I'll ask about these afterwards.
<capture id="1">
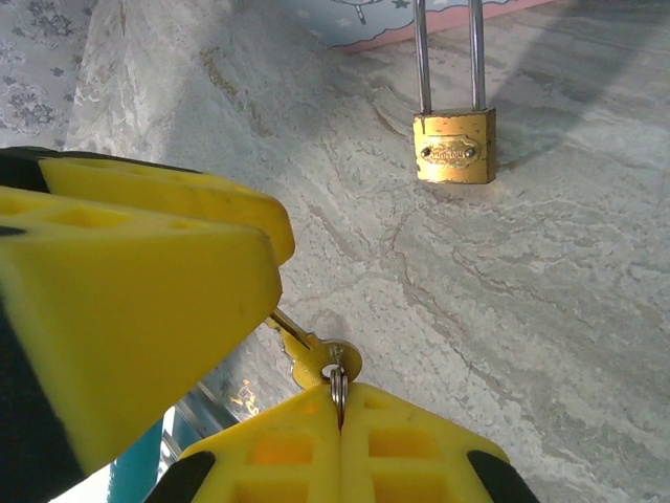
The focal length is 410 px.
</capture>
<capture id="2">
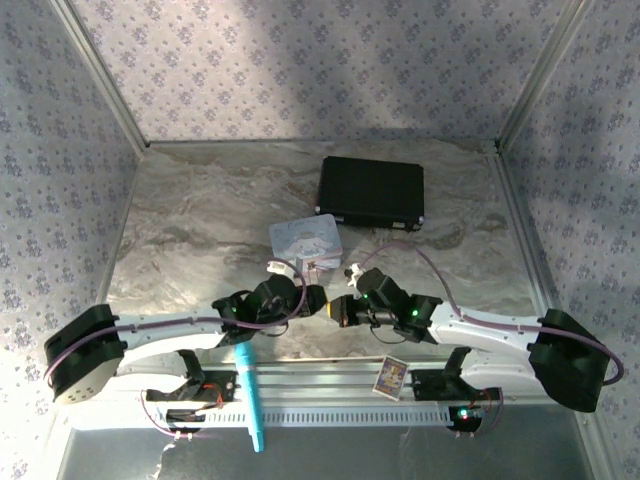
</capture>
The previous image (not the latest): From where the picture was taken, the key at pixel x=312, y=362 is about 88mm away.
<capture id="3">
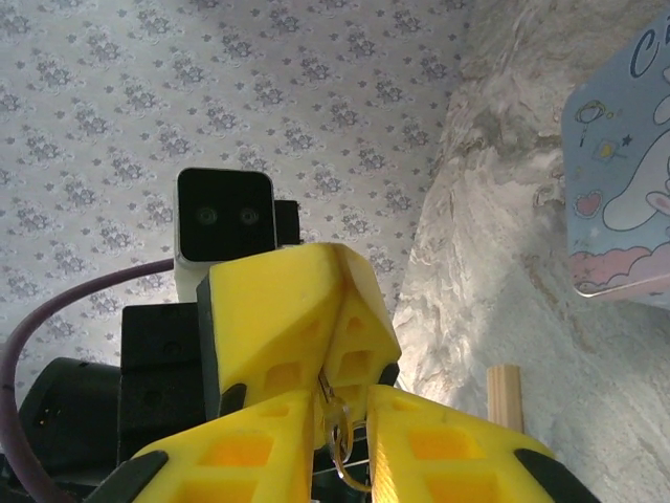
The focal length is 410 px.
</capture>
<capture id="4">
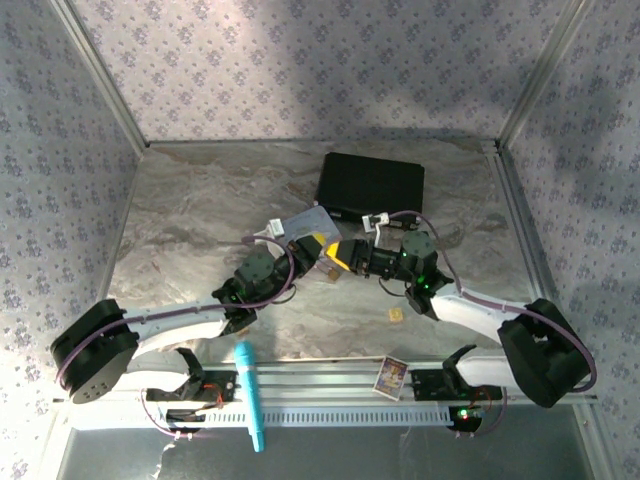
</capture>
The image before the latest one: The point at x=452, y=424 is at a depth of 72mm.
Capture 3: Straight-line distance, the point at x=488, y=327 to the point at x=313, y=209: 365mm.
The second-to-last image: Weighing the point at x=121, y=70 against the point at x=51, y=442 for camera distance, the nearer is the point at x=51, y=442.
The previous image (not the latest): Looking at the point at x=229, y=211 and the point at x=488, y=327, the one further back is the point at x=488, y=327.
